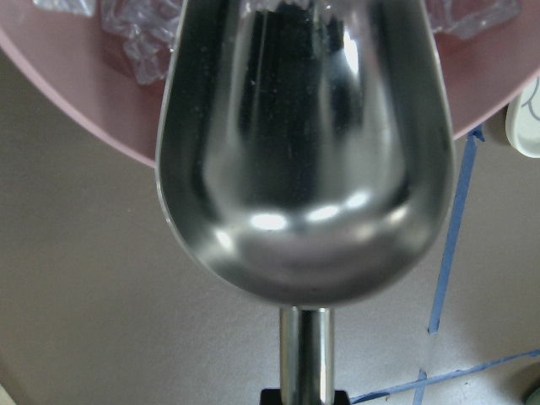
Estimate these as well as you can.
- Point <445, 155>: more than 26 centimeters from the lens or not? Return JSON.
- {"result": false}
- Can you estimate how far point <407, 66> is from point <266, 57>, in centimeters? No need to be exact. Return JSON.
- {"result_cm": 5}
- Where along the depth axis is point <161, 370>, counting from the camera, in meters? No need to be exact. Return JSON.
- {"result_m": 0.30}
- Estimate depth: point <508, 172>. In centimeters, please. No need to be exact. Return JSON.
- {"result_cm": 29}
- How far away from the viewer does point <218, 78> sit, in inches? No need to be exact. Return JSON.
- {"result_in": 5}
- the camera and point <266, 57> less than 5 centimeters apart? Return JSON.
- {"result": false}
